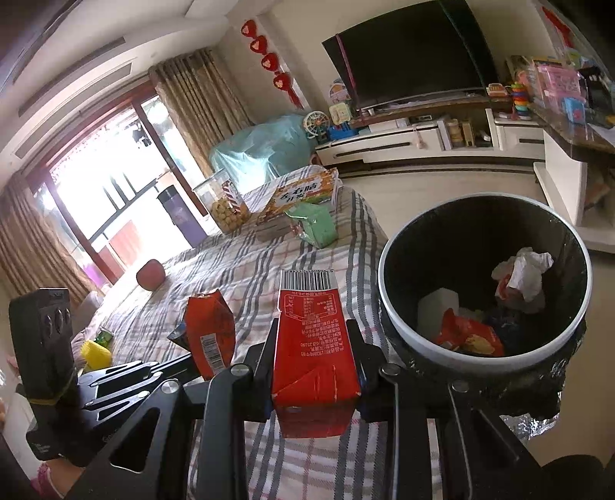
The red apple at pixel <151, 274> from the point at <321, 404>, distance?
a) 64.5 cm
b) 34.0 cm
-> a
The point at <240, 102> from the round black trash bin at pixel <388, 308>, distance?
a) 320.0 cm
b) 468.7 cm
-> a
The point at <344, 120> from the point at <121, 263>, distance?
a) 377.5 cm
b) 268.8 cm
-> a
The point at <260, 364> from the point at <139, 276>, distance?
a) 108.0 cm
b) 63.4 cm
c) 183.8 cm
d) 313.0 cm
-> b
